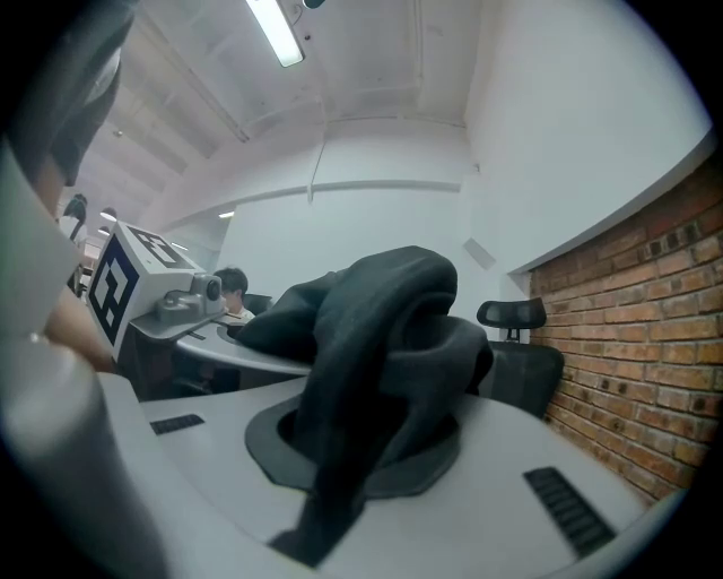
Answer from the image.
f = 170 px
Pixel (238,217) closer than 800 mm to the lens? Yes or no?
No.

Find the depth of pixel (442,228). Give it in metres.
1.141 m.

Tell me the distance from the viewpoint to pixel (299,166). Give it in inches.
56.6 in.

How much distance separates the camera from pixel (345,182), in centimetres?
130.7 cm.

